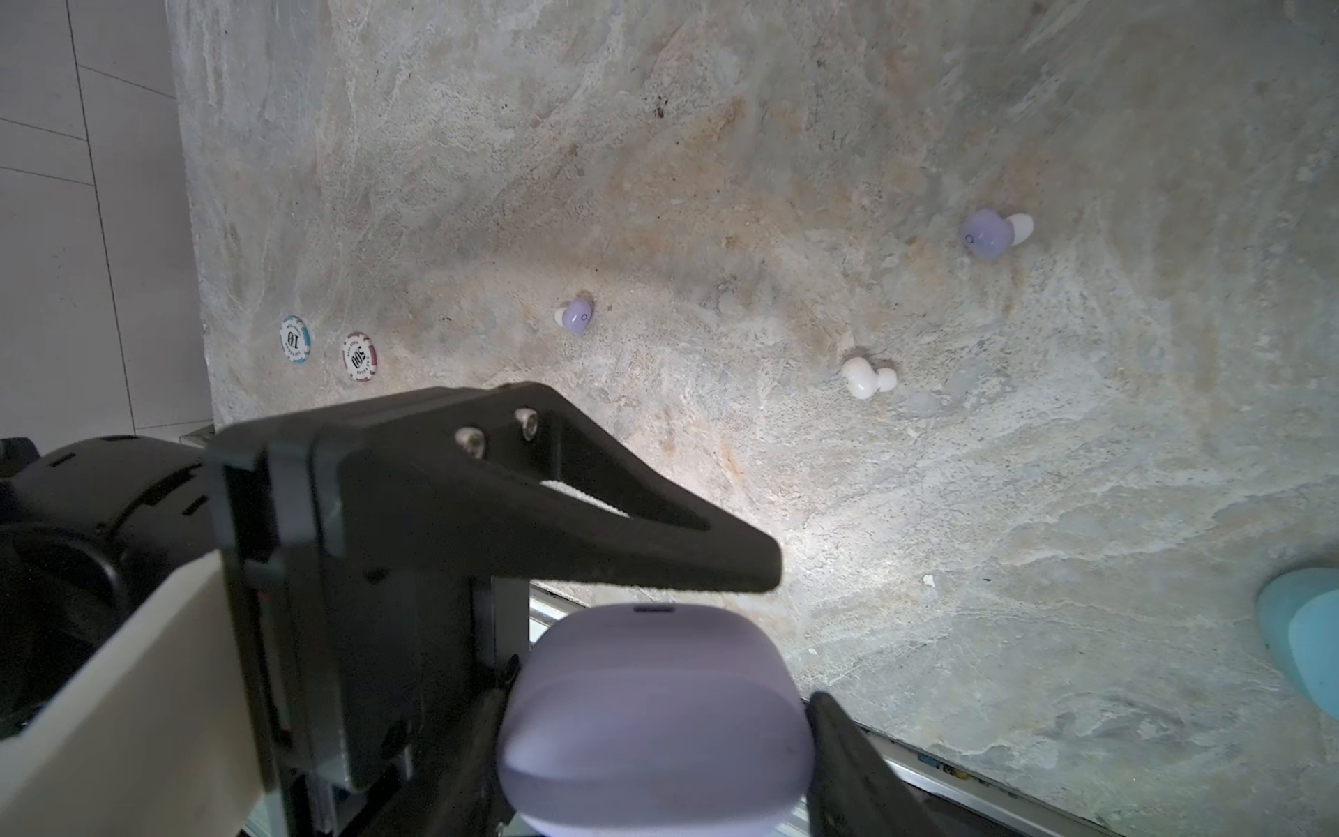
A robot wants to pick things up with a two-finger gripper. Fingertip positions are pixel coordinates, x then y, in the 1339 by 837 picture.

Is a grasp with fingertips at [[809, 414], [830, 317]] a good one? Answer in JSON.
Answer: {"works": false, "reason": "misses"}

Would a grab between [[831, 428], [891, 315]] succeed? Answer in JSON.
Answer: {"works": true}

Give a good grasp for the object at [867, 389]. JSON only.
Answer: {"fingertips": [[849, 412], [883, 340]]}

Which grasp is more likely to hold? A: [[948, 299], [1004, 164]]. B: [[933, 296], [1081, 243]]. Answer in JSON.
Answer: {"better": "A", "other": "slips"}

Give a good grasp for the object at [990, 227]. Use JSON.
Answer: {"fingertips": [[973, 282], [1007, 188]]}

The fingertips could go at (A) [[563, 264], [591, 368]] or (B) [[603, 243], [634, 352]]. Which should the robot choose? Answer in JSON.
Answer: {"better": "A", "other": "misses"}

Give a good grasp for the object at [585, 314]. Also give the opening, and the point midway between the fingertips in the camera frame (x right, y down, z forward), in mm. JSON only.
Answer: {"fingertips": [[566, 353], [590, 271]], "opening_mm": 54, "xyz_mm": [-47, -89, 322]}

